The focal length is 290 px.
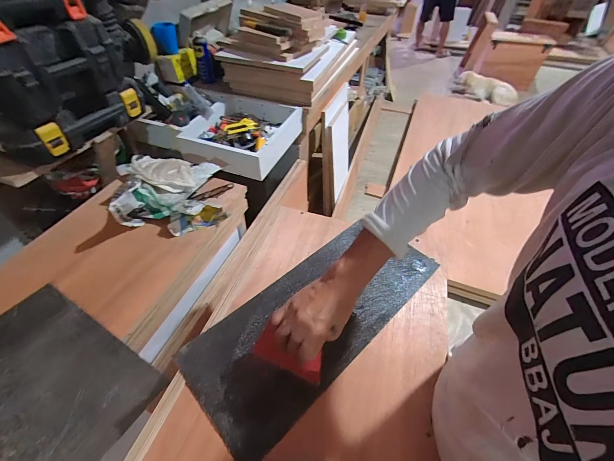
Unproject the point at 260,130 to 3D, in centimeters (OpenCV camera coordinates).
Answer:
(-19.1, -40.9, 119.8)

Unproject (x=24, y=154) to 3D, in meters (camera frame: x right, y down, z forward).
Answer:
(-0.720, -0.193, 0.747)

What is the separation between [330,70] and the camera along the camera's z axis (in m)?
1.37

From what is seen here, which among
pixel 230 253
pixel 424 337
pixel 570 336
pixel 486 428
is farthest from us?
pixel 230 253

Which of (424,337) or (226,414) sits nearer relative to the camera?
(226,414)

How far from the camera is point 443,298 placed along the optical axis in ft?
1.82

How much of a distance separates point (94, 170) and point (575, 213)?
4.135ft

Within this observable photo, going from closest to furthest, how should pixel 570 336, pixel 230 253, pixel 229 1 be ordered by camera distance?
pixel 570 336
pixel 230 253
pixel 229 1

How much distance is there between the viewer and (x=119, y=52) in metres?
1.07

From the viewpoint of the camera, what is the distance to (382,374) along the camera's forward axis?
0.45 meters

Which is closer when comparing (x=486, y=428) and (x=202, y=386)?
(x=486, y=428)

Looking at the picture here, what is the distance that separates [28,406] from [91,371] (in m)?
0.10

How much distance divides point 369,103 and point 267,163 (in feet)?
6.42

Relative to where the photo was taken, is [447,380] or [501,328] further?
[447,380]

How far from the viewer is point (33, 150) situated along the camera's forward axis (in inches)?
29.24

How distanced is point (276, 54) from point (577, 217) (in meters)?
1.23

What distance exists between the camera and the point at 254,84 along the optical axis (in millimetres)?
1265

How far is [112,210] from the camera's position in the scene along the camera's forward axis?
27.99 inches

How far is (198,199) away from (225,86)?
27.92 inches

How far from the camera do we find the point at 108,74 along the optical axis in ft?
2.71

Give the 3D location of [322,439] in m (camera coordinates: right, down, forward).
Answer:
(0.021, 0.281, 0.394)

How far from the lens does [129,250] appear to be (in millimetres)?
747

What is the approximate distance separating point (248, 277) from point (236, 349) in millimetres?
142
